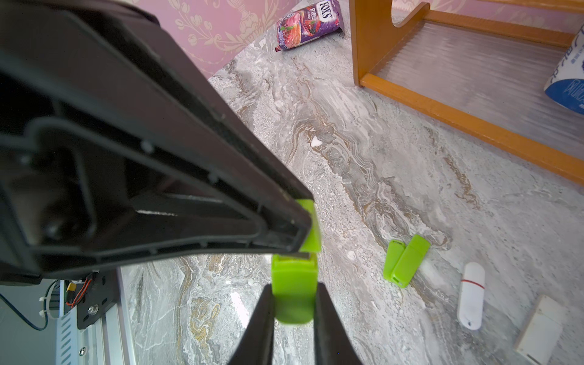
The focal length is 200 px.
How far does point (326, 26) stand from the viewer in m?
0.442

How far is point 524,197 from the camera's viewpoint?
0.228 m

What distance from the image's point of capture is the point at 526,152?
0.227 m

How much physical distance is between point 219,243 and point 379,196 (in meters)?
0.254

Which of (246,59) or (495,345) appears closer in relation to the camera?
(495,345)

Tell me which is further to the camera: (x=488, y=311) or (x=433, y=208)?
(x=433, y=208)

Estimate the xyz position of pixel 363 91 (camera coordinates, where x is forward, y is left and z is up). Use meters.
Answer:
(0.364, -0.126, 0.145)

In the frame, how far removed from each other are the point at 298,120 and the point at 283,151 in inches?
2.59

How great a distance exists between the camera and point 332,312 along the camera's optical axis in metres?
0.072

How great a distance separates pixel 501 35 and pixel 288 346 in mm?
476

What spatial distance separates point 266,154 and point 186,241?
36 millimetres

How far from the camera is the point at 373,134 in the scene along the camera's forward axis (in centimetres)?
32.0

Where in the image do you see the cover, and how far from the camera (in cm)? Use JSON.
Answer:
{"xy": [314, 238], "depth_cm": 7.1}

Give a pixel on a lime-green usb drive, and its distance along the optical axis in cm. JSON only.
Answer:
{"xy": [294, 284], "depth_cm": 8.3}

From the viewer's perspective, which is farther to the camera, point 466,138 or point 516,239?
point 466,138

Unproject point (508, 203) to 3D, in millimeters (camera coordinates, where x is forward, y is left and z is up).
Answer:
(231, -245, -25)

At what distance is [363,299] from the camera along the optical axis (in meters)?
0.234

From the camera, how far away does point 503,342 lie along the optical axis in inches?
7.38

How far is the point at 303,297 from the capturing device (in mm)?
84
